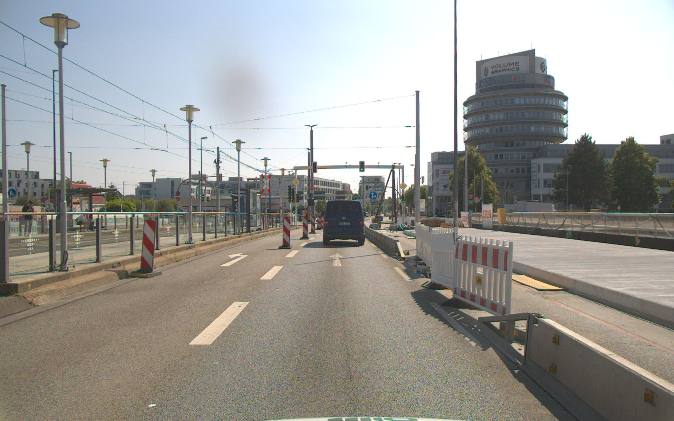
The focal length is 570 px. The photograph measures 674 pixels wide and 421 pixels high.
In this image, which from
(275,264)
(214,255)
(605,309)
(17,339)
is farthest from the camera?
(214,255)

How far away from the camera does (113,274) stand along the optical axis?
11.7m

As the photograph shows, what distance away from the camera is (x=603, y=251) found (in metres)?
17.1

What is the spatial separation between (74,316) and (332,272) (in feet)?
22.0

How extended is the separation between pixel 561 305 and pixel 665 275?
11.5ft

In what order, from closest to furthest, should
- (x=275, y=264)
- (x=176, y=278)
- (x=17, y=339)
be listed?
(x=17, y=339) → (x=176, y=278) → (x=275, y=264)

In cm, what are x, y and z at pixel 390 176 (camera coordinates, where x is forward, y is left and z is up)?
(5644, -476, 294)

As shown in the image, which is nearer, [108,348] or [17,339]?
[108,348]

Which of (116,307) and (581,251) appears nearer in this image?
(116,307)

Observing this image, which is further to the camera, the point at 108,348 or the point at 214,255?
the point at 214,255

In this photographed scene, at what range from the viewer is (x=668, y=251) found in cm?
1649

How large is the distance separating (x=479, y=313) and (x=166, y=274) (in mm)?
7693

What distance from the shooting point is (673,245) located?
1840 cm

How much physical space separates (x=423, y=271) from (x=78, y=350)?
931 cm

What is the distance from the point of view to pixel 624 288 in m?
9.80

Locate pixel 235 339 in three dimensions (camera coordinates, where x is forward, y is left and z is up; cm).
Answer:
(669, 126, -149)

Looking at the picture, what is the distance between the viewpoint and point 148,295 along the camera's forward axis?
32.5 feet

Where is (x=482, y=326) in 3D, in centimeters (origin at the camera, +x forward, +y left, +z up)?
(736, -182, -148)

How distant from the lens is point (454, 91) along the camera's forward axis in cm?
2641

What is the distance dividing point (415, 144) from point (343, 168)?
16.0 m

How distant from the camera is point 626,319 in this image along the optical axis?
8485mm

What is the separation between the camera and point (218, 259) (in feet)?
56.8

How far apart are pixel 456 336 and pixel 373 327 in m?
1.11
